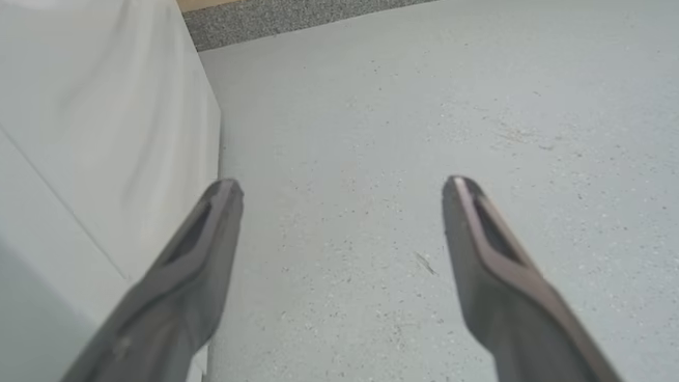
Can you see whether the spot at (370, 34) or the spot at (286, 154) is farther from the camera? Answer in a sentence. My answer is the spot at (370, 34).
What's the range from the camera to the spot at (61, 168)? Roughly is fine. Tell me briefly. Somewhere near 13 inches.
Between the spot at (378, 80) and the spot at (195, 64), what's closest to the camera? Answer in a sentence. The spot at (195, 64) is nearer the lens.
